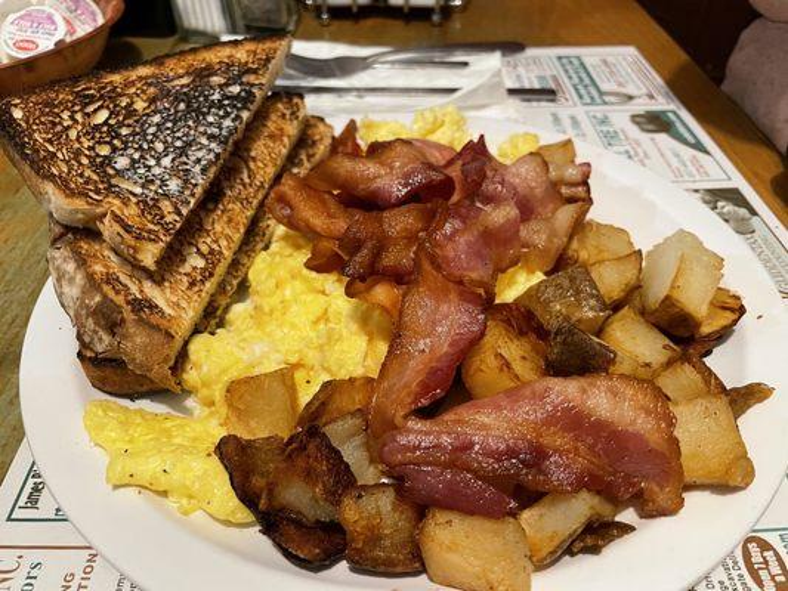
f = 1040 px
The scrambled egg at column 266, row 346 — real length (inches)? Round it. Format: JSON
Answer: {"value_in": 8}
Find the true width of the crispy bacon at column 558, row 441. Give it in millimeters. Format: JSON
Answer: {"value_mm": 34}
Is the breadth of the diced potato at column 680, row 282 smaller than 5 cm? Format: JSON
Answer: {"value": true}
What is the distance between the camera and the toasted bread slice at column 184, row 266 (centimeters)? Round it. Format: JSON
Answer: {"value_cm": 39}
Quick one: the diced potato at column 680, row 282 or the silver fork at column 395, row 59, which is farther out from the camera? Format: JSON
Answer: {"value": "silver fork"}
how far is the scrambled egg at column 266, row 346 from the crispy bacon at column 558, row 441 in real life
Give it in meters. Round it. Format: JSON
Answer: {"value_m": 0.12}
